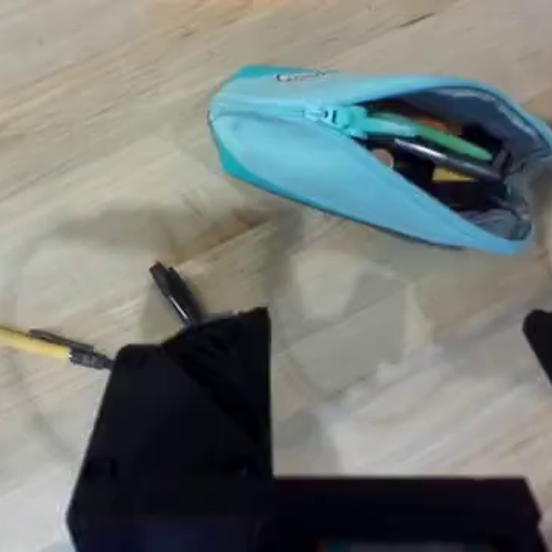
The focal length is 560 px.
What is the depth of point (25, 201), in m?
0.385
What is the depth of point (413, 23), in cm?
42.9
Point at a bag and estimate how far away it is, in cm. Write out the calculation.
Pixel: (285, 123)
Opposite edges: (360, 219), (403, 75)
Size in pixels = sqrt((403 - 360)^2 + (219 - 75)^2) = 150 px
True size: about 9.5 cm
Distance = focal length * true size / size in pixels = 560 * 9.5 / 150 = 35.5 cm
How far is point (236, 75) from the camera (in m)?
0.391
